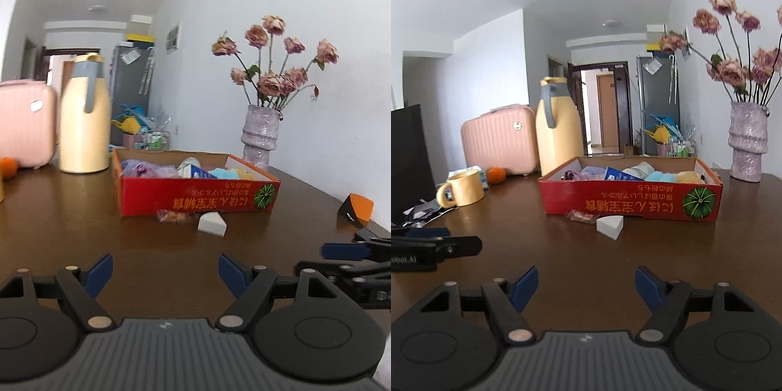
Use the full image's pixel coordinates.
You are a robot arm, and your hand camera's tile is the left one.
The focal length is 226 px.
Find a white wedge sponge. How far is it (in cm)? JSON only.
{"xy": [211, 224], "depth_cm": 34.5}
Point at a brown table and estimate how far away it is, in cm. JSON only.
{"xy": [63, 235], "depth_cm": 29.5}
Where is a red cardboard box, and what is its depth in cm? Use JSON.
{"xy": [198, 197], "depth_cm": 38.3}
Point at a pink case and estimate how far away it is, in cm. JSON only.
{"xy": [9, 124], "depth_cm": 45.4}
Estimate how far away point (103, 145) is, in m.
0.55
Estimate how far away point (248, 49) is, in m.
1.00
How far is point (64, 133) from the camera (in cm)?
50.8
